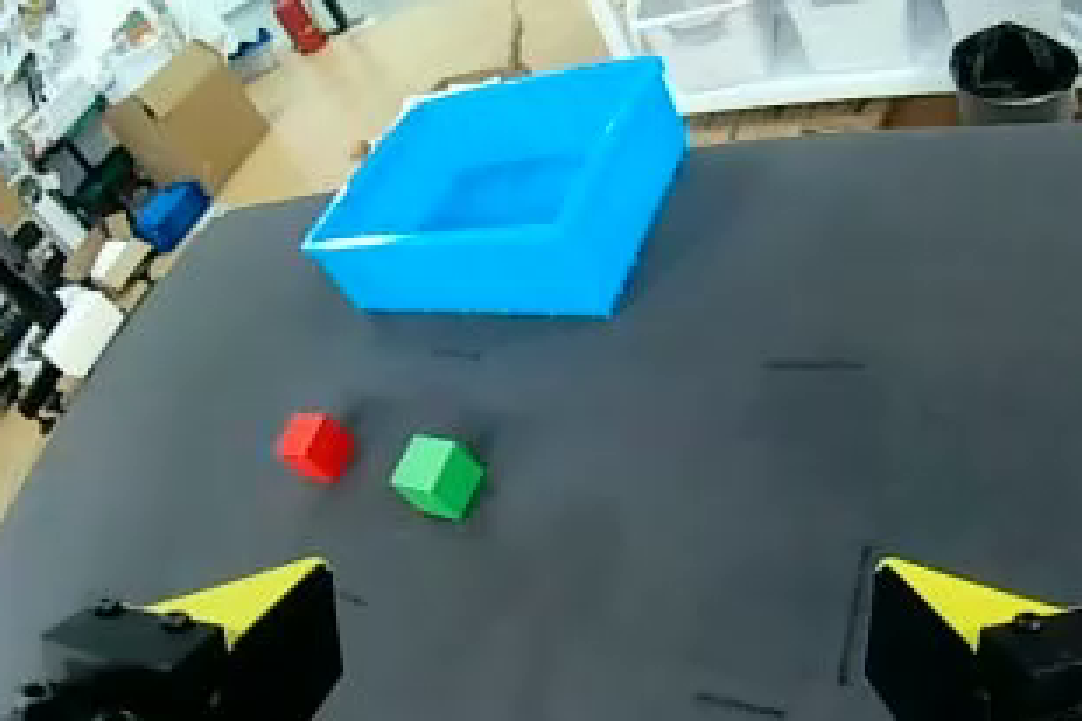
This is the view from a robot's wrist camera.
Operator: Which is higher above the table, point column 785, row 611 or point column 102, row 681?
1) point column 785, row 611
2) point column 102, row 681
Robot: 2) point column 102, row 681
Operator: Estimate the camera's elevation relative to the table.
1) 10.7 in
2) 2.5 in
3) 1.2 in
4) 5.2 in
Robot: 1) 10.7 in
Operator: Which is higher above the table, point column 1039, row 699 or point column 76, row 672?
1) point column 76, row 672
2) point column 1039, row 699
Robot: 1) point column 76, row 672
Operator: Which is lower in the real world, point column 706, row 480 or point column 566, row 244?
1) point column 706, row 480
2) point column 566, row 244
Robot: 1) point column 706, row 480
